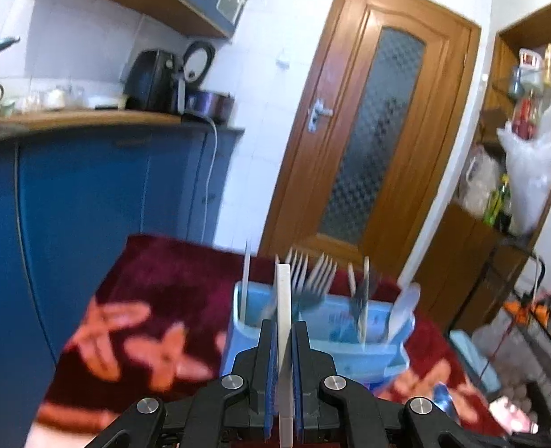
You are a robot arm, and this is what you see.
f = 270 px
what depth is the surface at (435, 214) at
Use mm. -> About 1353 mm.
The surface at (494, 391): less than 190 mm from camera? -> No.
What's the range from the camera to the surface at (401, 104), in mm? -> I'd estimate 1265 mm.
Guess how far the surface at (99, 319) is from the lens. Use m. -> About 0.269 m from the camera.
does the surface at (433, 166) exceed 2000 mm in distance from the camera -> No.
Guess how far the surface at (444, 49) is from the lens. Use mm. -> It's roughly 1095 mm from the lens.
